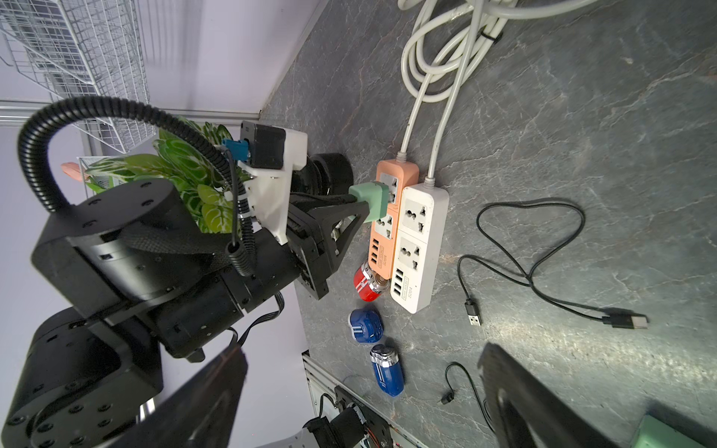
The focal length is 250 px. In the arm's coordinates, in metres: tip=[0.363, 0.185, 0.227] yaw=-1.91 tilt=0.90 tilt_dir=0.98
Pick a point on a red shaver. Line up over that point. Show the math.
Red shaver: at (364, 285)
Where the gripper would land: (548, 234)
Offset right in the picture ≈ -0.222 m
Offset up in the picture ≈ -0.134 m
Picture right, in the arm's axes = (cos(yaw), sin(yaw)) = (cos(-1.91), sin(-1.91)) = (-0.333, -0.943)
Picture up, in the arm's axes = (-sin(yaw), cos(yaw)) = (0.943, -0.333)
Move = offset right · picture right + offset up · picture up = -0.222 · (-0.333, -0.943) + (-0.134) · (0.943, -0.333) = (-0.052, 0.254) m
New position = tip + move = (0.363, 0.185) + (-0.052, 0.254) = (0.311, 0.439) m
Distance to move = √((-0.052)² + 0.254²) = 0.259 m
Lined up to begin with (within 0.02 m)? 0.259 ≥ 0.02, so no
